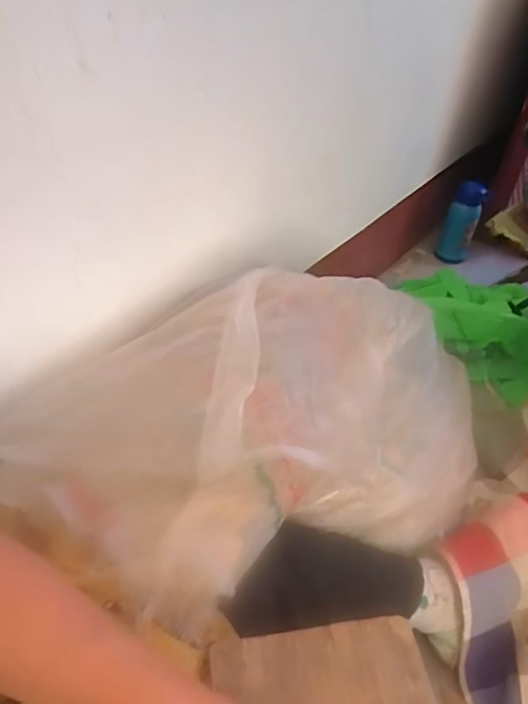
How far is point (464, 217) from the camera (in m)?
1.270
